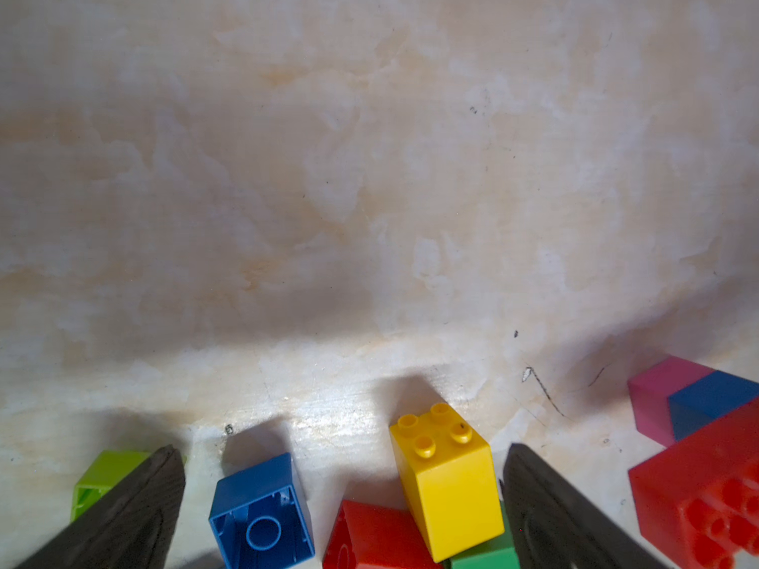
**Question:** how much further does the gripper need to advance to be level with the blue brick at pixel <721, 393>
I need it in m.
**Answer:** 0.054 meters

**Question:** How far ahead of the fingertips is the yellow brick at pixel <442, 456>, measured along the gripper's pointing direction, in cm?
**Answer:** 2.6 centimeters

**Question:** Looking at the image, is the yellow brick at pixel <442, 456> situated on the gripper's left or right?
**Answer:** Right

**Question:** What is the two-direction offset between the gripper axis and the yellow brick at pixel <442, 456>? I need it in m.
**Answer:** Right 0.041 meters, down 0.030 meters

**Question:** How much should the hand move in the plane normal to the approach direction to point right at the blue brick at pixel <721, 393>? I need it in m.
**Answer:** Right 0.178 meters, down 0.028 meters

